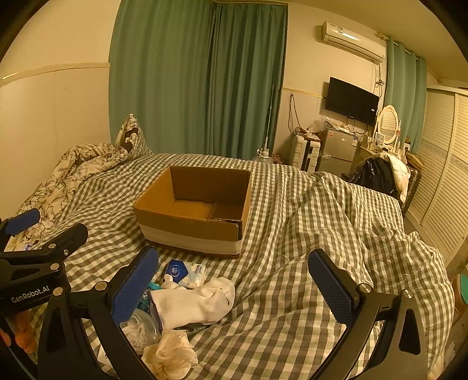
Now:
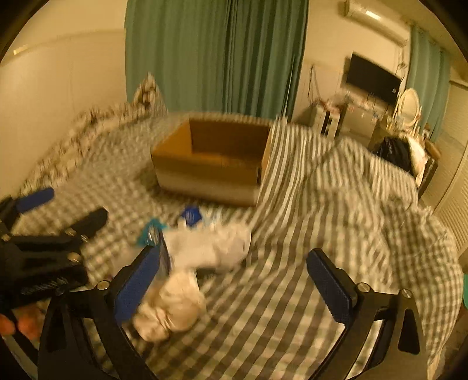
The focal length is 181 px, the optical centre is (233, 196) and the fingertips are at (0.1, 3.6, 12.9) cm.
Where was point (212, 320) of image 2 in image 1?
[203, 369]
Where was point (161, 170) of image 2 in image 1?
[144, 224]
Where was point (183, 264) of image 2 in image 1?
[173, 324]
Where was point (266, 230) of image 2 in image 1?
[249, 281]
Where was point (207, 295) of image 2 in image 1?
[198, 347]
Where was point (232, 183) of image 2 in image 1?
[214, 237]
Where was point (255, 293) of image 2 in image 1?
[241, 346]
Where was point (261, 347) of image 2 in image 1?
out of view
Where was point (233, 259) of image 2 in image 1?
[219, 315]
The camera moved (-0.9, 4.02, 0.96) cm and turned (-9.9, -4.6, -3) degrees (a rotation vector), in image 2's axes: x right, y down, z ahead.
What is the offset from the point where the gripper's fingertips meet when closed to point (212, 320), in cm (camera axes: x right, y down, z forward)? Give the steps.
Match in image 1: (203, 369)
Lens distortion: too large to triangulate
Estimated depth: about 15.3 cm
Right of the camera: about -2.2 cm
Down from the camera: about 12.8 cm
From the fingertips = (right, down, depth) - fingertips = (-2.2, 12.8, 15.3) - (0.1, 3.6, 12.9) = (-2.3, 9.2, 2.4) cm
Would closing now pinch that exact spot? no
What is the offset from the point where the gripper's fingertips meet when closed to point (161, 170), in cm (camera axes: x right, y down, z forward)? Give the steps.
Match in image 1: (144, 224)
Lens distortion: too large to triangulate
Estimated depth: about 33.7 cm
Right of the camera: about -14.4 cm
Down from the camera: about -5.0 cm
From the fingertips = (right, down, depth) - fingertips = (-14.4, -5.0, 33.7) - (0.1, 3.6, 12.9) = (-14.5, -8.6, 20.8) cm
Would closing now pinch that exact spot? no
